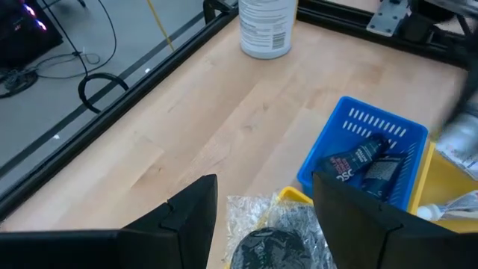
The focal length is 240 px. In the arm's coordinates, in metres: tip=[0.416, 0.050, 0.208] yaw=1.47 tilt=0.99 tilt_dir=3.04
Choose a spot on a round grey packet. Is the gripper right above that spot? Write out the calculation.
Round grey packet: pixel (272, 243)
Going straight down, the gripper lands at: (253, 246)
Gap right in the picture ≈ 0.017 m
Gap up in the picture ≈ 0.003 m
Picture right, in the arm's axes = (cos(yaw), sin(yaw)) = (cos(1.47), sin(1.47)) = (0.101, 0.995)
Picture up, in the arm's axes = (-sin(yaw), cos(yaw)) = (-0.995, 0.101)
Move = gap right × picture right + gap up × picture up = 0.017 × (0.101, 0.995) + 0.003 × (-0.995, 0.101) = (-0.001, 0.017) m
Goal = tip + move = (0.416, 0.050) + (-0.001, 0.017) = (0.415, 0.067) m
Length of the move = √((-0.001)² + 0.017²) = 0.017 m
Lined up (within 0.02 m)? 0.017 < 0.02, so yes
